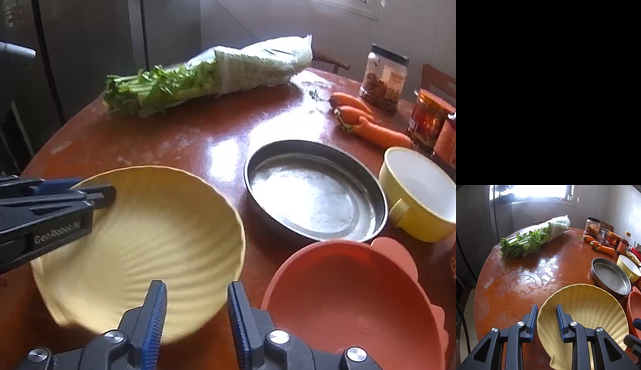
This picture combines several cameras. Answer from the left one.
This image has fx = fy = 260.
**Question:** What is the direct line distance between point (x=324, y=333) and the plate seen at (x=154, y=245)?
**Answer:** 13.3 cm

**Question:** Depth to the plate seen at (x=154, y=245), please.
**Answer:** 17.6 cm

**Question:** For the log: distance between point (x=173, y=108) and the salmon-pink scalloped bowl seen at (x=349, y=311)?
**Answer:** 34.0 cm

**Question:** Using depth, how far is the round steel pan seen at (x=315, y=190) from the yellow handled bowl seen at (x=421, y=190)?
**Answer:** 14.2 cm

**Question:** Distance of the salmon-pink scalloped bowl seen at (x=349, y=311) from the lens?
**Answer:** 14.6 cm

